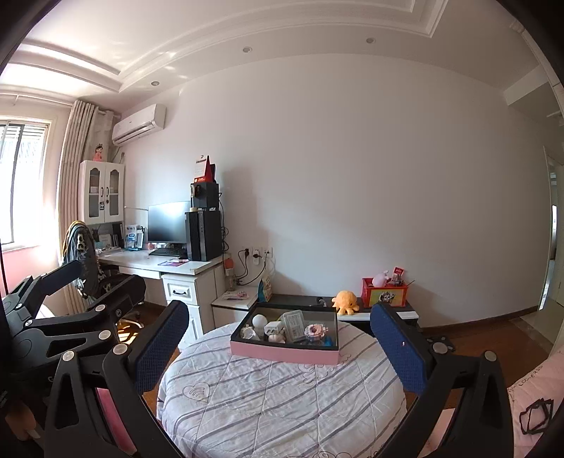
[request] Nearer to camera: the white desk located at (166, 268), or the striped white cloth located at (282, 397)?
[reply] striped white cloth
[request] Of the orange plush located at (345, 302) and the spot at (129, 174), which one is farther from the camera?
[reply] spot at (129, 174)
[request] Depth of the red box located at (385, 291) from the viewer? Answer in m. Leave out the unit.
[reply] 1.39
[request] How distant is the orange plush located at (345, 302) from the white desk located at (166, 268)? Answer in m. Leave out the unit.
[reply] 1.26
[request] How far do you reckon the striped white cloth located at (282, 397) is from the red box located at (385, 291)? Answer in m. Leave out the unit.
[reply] 1.27
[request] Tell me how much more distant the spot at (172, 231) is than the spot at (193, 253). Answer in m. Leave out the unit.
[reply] 0.25
